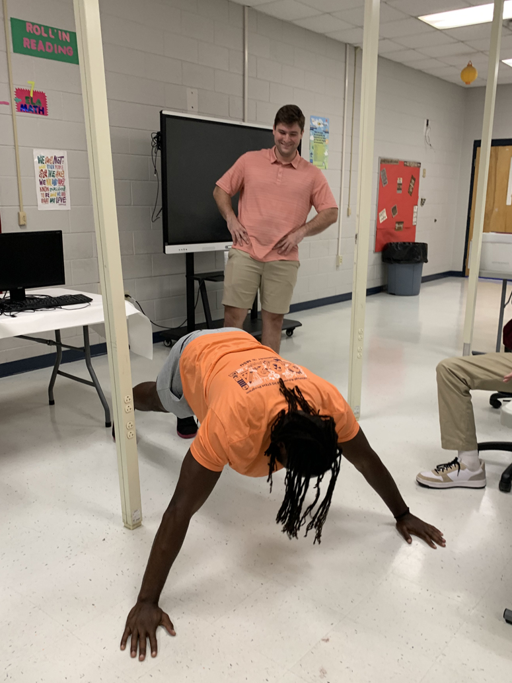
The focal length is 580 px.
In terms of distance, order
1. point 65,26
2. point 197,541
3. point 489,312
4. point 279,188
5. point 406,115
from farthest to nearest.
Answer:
point 406,115
point 489,312
point 65,26
point 279,188
point 197,541

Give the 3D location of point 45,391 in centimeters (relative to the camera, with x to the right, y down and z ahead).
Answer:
(-131, 31, 364)

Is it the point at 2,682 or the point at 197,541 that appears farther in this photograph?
the point at 197,541

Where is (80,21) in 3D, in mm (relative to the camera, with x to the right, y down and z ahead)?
(-513, -937, 1741)

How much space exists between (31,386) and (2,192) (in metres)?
1.24

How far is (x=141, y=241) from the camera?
4.65m

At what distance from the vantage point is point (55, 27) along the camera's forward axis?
386 cm

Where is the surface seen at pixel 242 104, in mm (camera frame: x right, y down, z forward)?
(-123, -2104, 5242)

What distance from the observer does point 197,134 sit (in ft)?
14.7

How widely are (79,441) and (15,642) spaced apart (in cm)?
137

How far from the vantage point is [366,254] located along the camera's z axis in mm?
2852

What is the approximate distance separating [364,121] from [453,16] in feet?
11.7

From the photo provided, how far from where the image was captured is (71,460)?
271 cm

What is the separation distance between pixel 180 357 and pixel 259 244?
1.32 meters

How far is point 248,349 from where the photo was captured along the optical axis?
73.8 inches

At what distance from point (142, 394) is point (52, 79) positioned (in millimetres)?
2531

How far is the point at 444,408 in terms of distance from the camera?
2407 mm

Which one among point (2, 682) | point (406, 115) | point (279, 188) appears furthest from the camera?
point (406, 115)

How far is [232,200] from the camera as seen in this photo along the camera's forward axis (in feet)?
16.4

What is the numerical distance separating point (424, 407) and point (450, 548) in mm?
1469

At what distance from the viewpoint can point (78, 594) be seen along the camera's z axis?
178cm

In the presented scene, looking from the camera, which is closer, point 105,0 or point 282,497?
point 282,497

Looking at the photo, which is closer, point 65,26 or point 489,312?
point 65,26
